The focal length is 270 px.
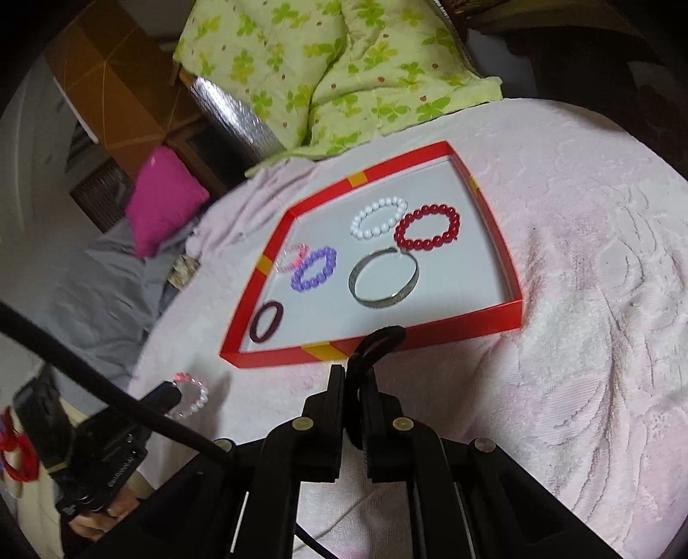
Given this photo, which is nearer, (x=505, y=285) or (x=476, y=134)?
(x=505, y=285)

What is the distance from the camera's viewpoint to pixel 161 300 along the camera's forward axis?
2.212 feet

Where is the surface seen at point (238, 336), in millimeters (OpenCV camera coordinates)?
(-121, 37, 269)

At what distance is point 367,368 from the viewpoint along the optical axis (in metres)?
0.114

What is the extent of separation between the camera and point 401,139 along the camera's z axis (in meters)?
0.456

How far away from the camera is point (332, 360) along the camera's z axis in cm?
20.4

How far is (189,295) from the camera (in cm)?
56.8

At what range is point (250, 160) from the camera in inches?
39.35

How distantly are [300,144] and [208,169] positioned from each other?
0.400 meters

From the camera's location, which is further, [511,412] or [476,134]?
[476,134]

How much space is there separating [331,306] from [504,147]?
0.313 m

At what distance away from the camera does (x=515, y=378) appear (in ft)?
0.415

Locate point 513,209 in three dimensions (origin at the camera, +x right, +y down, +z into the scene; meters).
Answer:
(0.156, -0.089, 0.205)

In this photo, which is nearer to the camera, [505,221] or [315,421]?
[315,421]

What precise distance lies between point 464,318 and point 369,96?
0.770 m

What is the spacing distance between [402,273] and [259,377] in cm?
16.8

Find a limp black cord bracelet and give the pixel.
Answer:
(381, 339)

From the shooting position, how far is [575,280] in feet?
0.444
